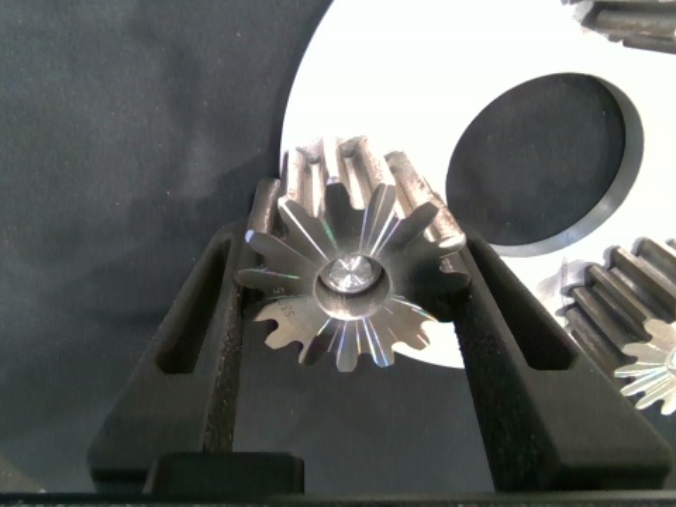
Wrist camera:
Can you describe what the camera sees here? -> Two black gripper fingers are positioned around a shiny metal gear with pointed teeth. Behind it is a white, rounded plate with a large round hole, and more toothed metal parts are visible at the right. The surface underneath is dark.
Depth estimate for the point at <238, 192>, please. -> 0.130 metres
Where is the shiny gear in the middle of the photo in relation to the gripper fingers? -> The shiny gear is between the two black gripper fingers.
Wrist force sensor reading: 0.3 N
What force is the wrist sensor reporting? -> 0.3 N
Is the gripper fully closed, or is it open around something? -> Open around a metal gear
